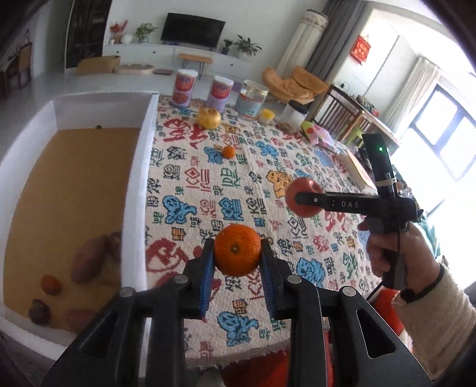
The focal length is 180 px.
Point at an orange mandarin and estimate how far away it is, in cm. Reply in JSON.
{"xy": [237, 253], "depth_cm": 10.2}
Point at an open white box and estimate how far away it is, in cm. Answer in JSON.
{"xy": [140, 185], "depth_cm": 19.7}
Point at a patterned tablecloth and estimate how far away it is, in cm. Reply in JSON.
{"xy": [232, 185], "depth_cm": 37.9}
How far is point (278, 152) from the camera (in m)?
0.52
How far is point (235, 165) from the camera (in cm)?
42.0
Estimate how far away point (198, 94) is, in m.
1.75
